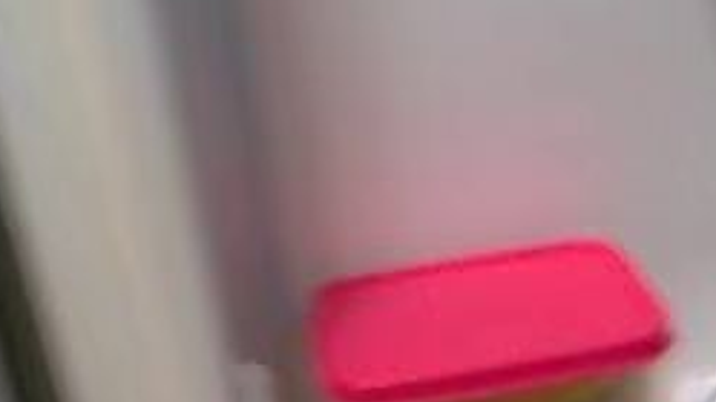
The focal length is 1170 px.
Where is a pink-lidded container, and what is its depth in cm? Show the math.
Location: (487, 371)
Edge pixels: (325, 400), (670, 339)
Apparent size = √((670 − 325)² + (400 − 339)²) = 350 px
True size ≈ 7.9 cm
Depth = focal length × true size / apparent size = 1170 × 7.9 / 350 = 26.4 cm
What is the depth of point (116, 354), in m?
0.27
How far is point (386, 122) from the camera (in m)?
0.28
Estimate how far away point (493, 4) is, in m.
0.27
